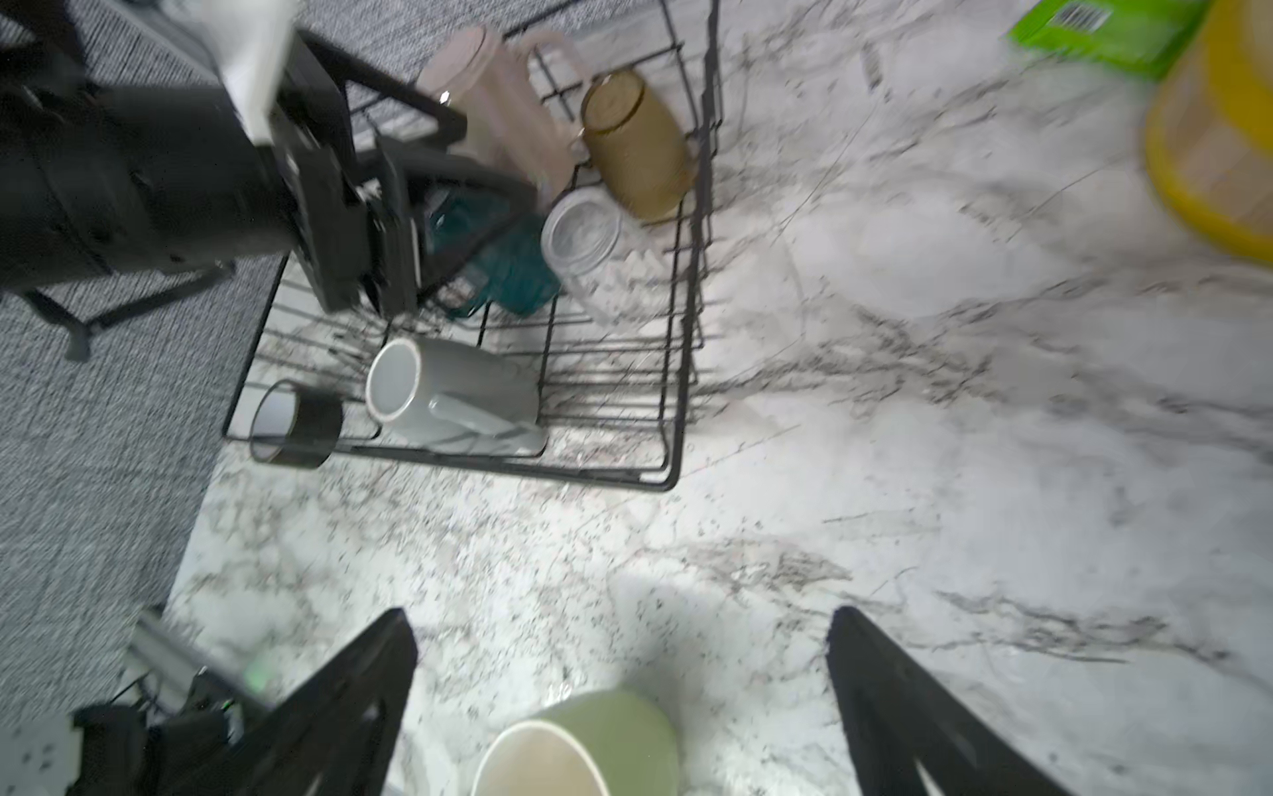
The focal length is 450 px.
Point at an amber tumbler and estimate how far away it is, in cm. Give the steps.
Pixel: (634, 139)
Edge pixels: (597, 170), (676, 122)
Size in the image = sqrt((676 - 597)**2 + (170 - 122)**2) = 92 px
Physical size ~ 6.3 cm
Distance from the camera = focal length * physical size / size in the image = 450 * 6.3 / 92 = 30.8 cm
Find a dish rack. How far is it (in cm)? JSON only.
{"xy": [616, 383], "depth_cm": 36.4}
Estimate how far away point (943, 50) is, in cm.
31.8
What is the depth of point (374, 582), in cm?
42.7
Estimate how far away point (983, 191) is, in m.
0.28
